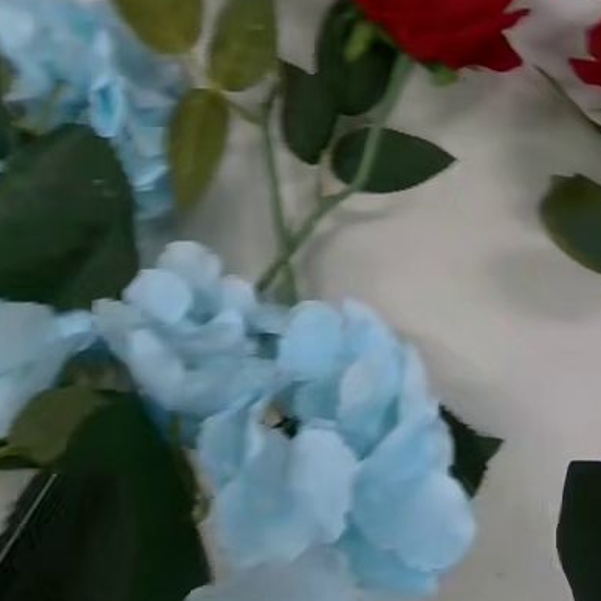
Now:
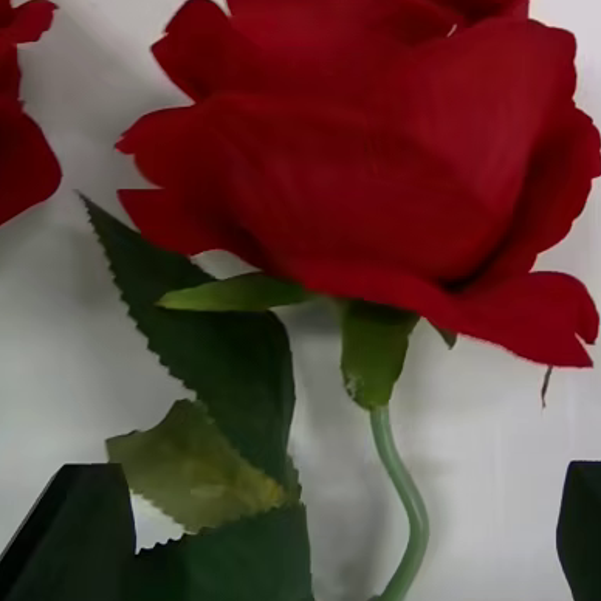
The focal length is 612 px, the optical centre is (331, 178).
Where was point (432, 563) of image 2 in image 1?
out of view
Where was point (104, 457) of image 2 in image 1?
[523, 209]
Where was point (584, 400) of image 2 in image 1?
out of view
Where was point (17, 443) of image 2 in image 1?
[479, 197]
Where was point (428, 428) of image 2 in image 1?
out of view
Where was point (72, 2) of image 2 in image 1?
out of view
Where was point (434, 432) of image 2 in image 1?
out of view
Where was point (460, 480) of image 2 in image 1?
out of view
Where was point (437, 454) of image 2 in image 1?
out of view
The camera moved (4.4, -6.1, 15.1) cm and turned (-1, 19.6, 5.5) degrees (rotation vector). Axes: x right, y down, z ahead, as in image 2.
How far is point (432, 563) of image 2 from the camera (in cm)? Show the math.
Match in image 1: out of view, so can't triangulate
Estimated depth: about 14.4 cm
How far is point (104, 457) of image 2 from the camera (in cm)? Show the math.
Match in image 1: (523, 209)
Lens distortion: small
Without the rotation = (523, 209) rotated by (1, -19.6, -5.5) degrees = (309, 189)
Disparity in y = 189 - 457 = -268 px
Pixels from centre = 189 - 178 = 11 px
Depth = (focal length * move down - pixels from centre * move ahead) / disparity = (612 * (-6.1) - 11 * 15.1) / (-268) = (-3733.2 - 166.1) / (-268) = -3899.3 / (-268) = 14.5 cm
